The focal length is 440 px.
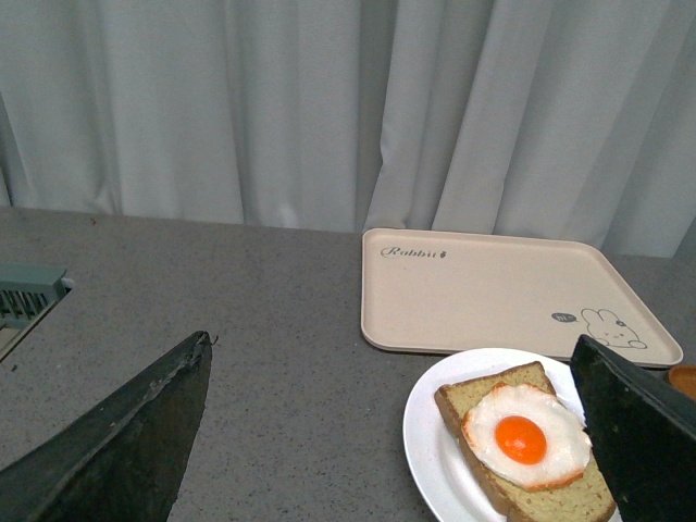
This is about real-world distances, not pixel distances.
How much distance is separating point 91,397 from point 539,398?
416 mm

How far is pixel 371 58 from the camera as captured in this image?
568 millimetres

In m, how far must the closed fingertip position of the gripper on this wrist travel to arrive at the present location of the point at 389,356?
0.39

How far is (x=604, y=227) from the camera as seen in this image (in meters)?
0.69

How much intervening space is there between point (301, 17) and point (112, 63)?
26.3 cm

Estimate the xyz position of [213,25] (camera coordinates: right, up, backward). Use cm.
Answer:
(-17.0, 30.8, -54.8)

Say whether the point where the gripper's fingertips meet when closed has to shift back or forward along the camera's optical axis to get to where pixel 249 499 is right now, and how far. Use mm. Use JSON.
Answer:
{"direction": "forward", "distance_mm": 236}

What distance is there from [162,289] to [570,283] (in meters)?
0.57

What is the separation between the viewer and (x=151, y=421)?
0.07 metres

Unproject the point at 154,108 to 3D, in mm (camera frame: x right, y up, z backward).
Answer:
(-272, 224, -608)

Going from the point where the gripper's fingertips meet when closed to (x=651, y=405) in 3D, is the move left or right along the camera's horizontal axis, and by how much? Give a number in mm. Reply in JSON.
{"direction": "right", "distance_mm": 42}

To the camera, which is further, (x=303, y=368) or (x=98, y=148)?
(x=98, y=148)

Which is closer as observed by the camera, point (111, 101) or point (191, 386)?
point (191, 386)

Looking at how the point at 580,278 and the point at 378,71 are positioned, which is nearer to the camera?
the point at 378,71

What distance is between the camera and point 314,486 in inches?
13.78

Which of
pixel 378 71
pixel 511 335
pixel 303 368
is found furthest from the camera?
pixel 378 71

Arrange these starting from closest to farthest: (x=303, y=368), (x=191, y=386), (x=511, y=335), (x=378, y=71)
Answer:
(x=191, y=386) → (x=303, y=368) → (x=511, y=335) → (x=378, y=71)

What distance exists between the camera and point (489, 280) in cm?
61.9

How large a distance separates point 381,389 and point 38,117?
0.62 metres

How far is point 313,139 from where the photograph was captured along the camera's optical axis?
618 mm

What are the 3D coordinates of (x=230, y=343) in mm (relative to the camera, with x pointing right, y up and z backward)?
(-130, -84, -481)

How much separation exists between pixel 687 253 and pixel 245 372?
0.73 metres

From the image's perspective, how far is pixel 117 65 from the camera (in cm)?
57.4

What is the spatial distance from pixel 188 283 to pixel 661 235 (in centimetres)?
72.8

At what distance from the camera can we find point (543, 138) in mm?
606

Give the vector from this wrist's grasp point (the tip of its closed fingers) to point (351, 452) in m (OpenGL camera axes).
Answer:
(-0.007, -0.143, -0.275)

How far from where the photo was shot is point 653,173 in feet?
2.10
